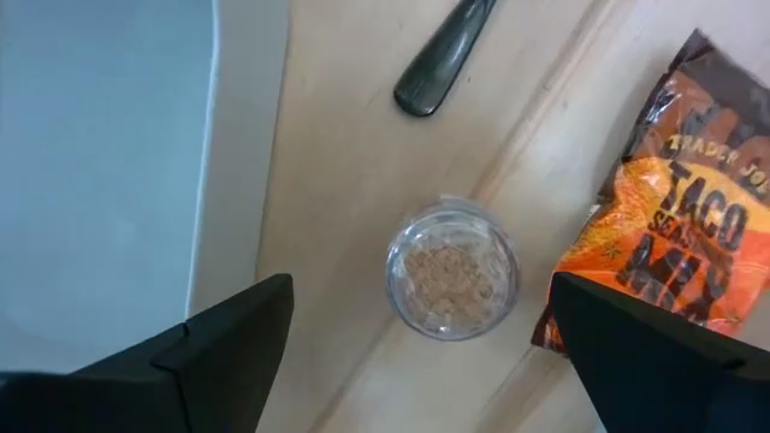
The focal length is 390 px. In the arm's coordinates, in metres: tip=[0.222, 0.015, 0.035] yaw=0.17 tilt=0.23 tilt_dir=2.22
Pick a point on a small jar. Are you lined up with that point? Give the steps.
Small jar: at (454, 285)
Where the gripper would land: (424, 287)
Gap right in the image: about 0.008 m
Gap up in the image: about 0.003 m
Image right, in the arm's axes = (cos(yaw), sin(yaw)) = (cos(0.17), sin(0.17)) = (0.986, 0.169)
Image up, in the arm's axes = (-sin(yaw), cos(yaw)) = (-0.169, 0.986)
Move = gap right * image right + gap up * image up = 0.008 * (0.986, 0.169) + 0.003 * (-0.169, 0.986) = (0.007, 0.004) m
Target = tip + move = (0.222, 0.015) + (0.007, 0.004) = (0.229, 0.019) m
Length of the move = sqrt(0.007^2 + 0.004^2) = 0.008 m
Lined up (within 0.02 m)? 0.008 < 0.02, so yes
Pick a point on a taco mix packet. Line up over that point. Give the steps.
Taco mix packet: at (686, 217)
Where the gripper would land: (424, 287)
Gap right in the image: about 0.091 m
Gap up in the image: about 0.016 m
Image right, in the arm's axes = (cos(yaw), sin(yaw)) = (cos(0.17), sin(0.17)) = (0.986, 0.169)
Image up, in the arm's axes = (-sin(yaw), cos(yaw)) = (-0.169, 0.986)
Move = gap right * image right + gap up * image up = 0.091 * (0.986, 0.169) + 0.016 * (-0.169, 0.986) = (0.087, 0.031) m
Target = tip + move = (0.222, 0.015) + (0.087, 0.031) = (0.309, 0.046) m
Length of the move = sqrt(0.087^2 + 0.031^2) = 0.092 m
Already lined up (within 0.02 m)? 0.092 >= 0.02, so no
